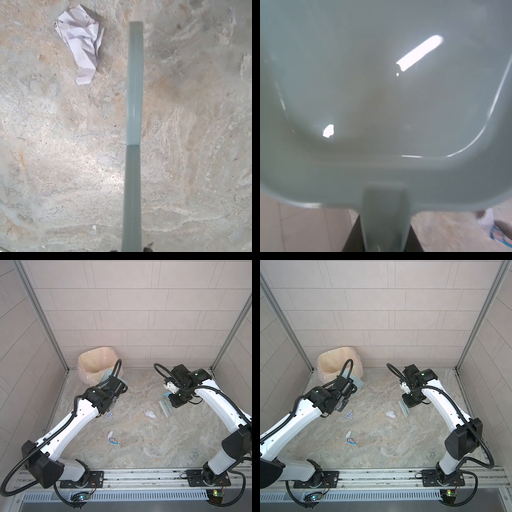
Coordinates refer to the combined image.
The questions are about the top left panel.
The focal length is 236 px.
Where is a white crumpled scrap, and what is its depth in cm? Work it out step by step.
Location: (82, 42)
Opposite edges: (71, 7), (95, 70)
Size in pixels = sqrt((95 - 71)^2 + (70 - 7)^2) = 67 px
Real size ≈ 6.9 cm
Distance = focal length * real size / size in pixels = 236 * 6.9 / 67 = 24.3 cm
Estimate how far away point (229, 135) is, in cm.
27.4
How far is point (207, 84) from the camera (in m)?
0.262
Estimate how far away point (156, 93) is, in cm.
26.9
